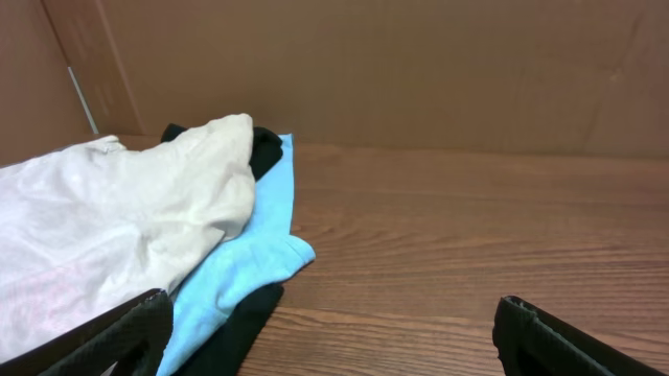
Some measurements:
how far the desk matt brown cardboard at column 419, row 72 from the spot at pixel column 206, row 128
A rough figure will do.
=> around 340mm
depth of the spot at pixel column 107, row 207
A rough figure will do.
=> around 353mm
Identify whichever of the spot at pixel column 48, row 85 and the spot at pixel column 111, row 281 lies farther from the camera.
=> the spot at pixel column 48, row 85
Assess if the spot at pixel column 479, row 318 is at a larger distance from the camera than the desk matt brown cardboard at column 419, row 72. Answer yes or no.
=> no
